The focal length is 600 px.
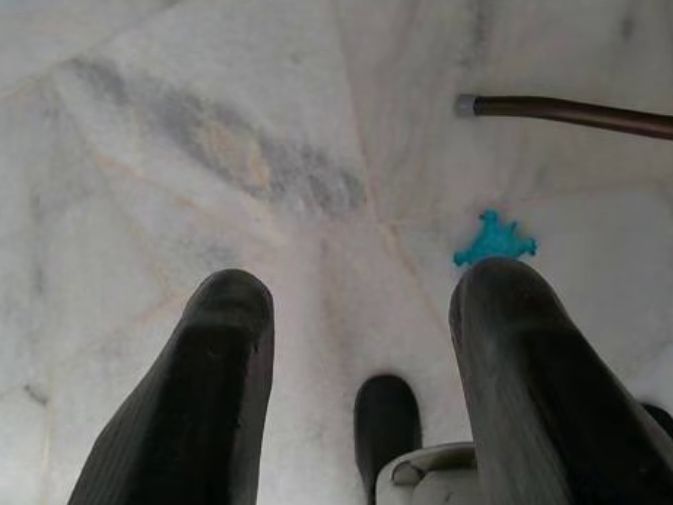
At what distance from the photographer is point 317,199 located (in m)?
0.651

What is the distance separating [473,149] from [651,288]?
23.9 cm

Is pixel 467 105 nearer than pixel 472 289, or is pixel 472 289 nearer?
pixel 472 289

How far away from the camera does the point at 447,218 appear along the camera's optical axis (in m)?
0.643

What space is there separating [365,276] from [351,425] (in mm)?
157

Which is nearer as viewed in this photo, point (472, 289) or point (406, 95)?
point (472, 289)

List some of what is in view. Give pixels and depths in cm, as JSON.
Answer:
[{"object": "pale marble floor", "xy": [72, 129], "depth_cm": 67.5}, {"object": "small blue scrap", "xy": [491, 243], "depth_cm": 63.9}, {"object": "dark metal leg", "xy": [613, 120], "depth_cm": 58.3}]

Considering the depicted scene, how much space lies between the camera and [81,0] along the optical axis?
694 mm

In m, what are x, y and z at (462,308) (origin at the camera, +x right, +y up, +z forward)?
(0.021, -0.010, 0.102)

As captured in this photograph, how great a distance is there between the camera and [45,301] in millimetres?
648

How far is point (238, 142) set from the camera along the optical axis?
2.165 ft

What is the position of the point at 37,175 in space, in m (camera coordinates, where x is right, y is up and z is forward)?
(-0.340, 0.087, 0.670)

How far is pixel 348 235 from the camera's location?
64.4cm

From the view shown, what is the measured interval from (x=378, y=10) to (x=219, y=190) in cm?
26.7

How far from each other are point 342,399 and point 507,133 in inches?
13.22

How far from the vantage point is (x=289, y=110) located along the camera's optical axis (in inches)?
26.09

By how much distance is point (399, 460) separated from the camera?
0.307 metres
